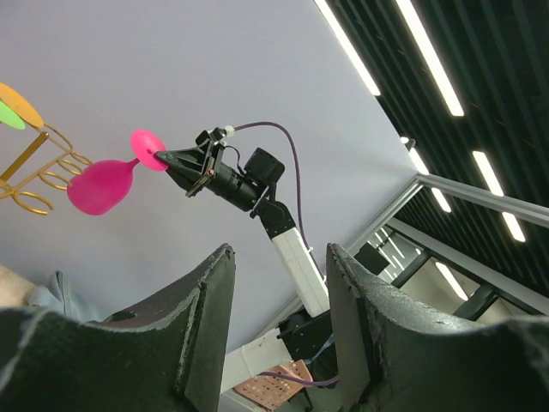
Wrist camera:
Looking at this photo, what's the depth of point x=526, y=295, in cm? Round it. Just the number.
375
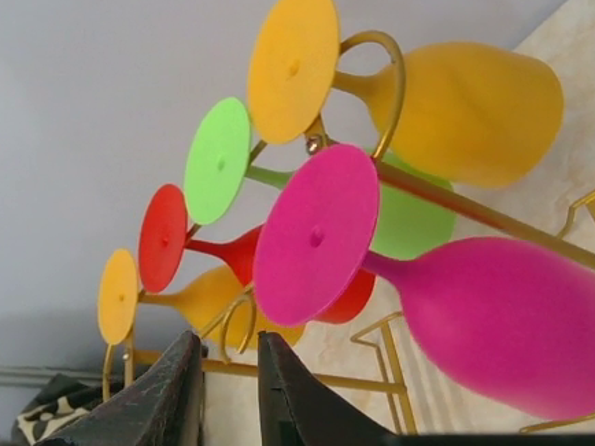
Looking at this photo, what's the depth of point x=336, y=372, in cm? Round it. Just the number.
68
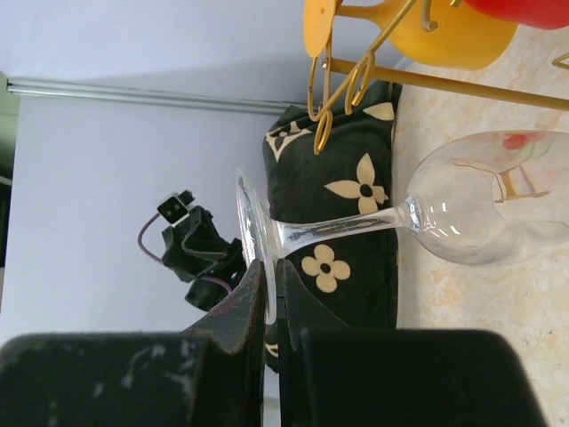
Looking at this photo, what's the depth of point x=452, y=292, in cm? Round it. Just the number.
61
